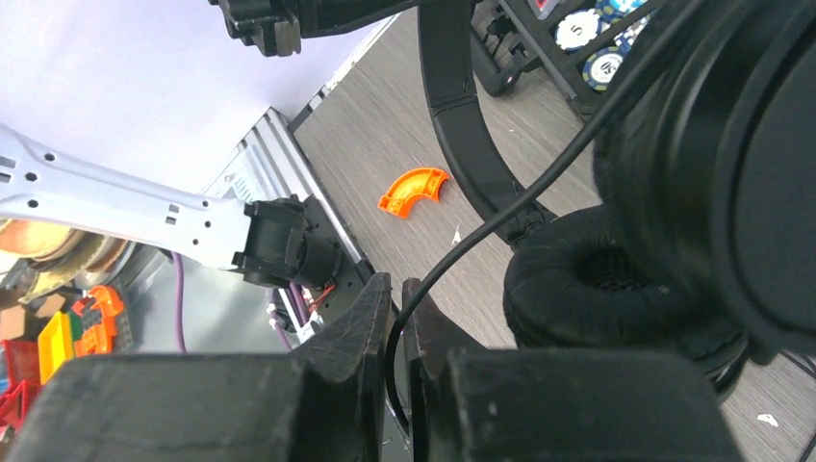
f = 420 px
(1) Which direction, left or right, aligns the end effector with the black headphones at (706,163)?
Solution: Right for the black headphones at (706,163).
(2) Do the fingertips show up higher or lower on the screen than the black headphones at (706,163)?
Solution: The fingertips are lower in the photo.
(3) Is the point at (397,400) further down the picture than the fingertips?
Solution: Yes.
